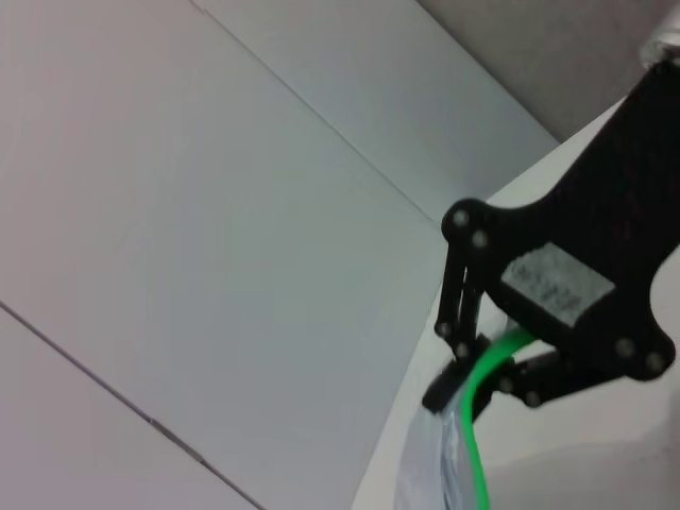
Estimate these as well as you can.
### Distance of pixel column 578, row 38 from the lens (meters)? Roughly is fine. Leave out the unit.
0.96

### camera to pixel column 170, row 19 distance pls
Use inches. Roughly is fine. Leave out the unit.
23

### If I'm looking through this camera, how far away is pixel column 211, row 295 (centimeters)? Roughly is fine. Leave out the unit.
49

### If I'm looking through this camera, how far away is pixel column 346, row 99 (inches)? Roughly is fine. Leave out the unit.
29

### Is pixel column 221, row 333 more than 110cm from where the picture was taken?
Nope.

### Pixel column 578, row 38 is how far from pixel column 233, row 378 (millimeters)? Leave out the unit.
769

